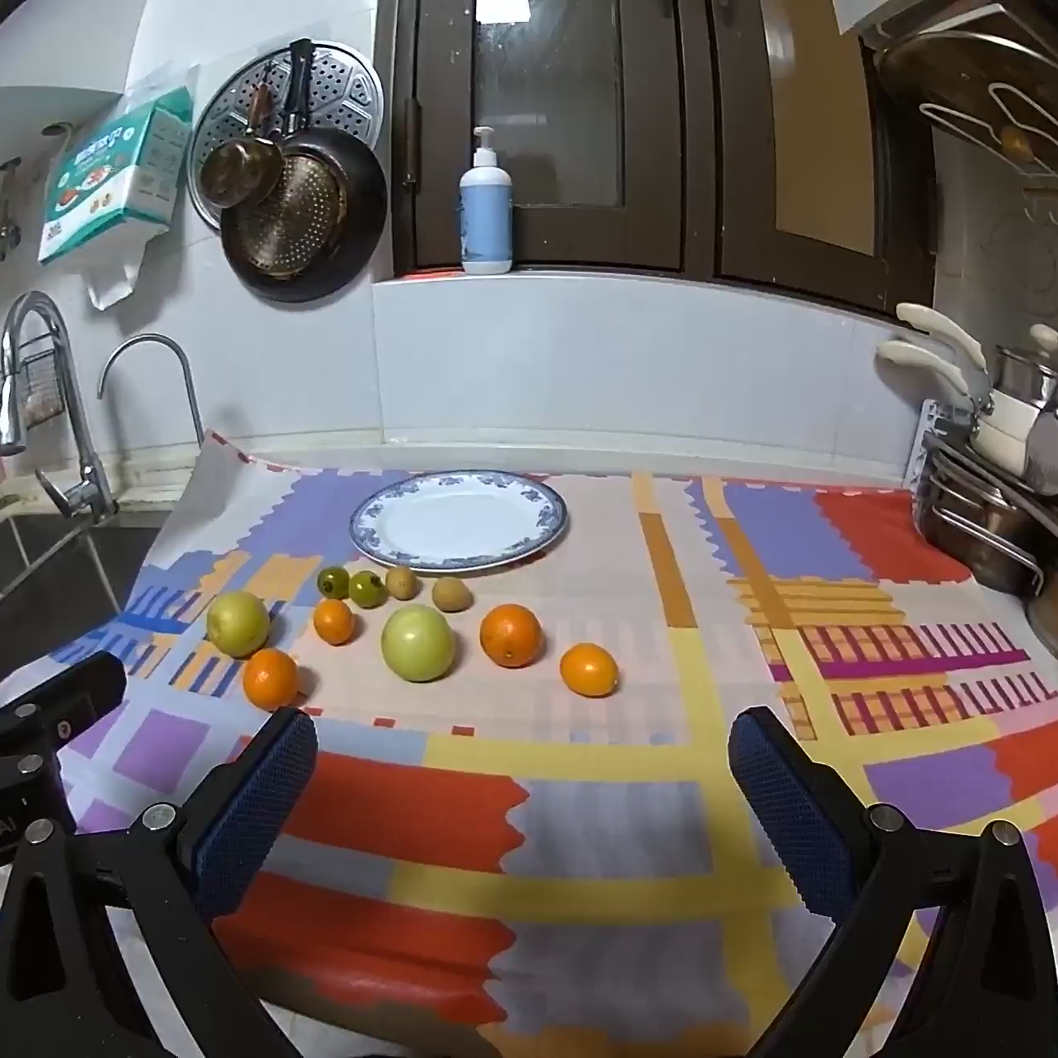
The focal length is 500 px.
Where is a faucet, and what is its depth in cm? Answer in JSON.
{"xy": [93, 494], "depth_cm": 56.2}
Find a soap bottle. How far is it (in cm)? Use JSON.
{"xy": [486, 189], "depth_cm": 43.9}
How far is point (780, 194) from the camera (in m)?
0.448
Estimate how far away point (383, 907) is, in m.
0.187
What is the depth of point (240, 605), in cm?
32.0
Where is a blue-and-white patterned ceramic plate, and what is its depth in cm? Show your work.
Location: (459, 519)
Edges: (351, 533), (565, 510)
Size in the image = √((565 − 351)² + (533 − 510)²) = 215 px
Real size ≈ 21.5 cm
Depth = focal length × real size ÷ size in the image = 500 × 21.5 ÷ 215 = 50.0 cm
